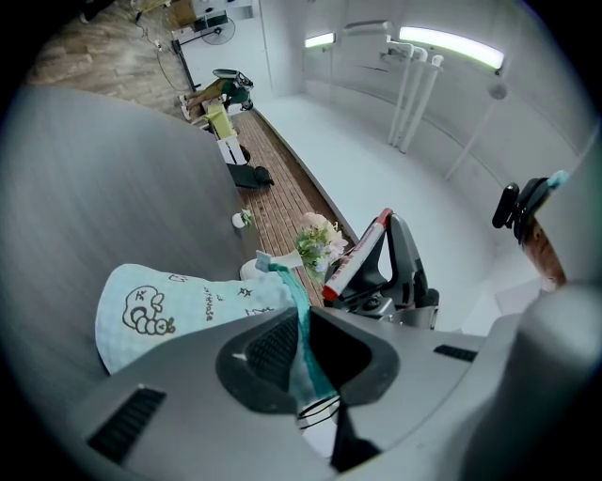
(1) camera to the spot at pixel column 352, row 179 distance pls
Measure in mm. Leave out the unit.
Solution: 1264
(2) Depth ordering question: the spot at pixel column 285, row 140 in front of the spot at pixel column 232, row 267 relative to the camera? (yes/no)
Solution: no
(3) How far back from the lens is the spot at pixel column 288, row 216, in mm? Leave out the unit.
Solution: 1264
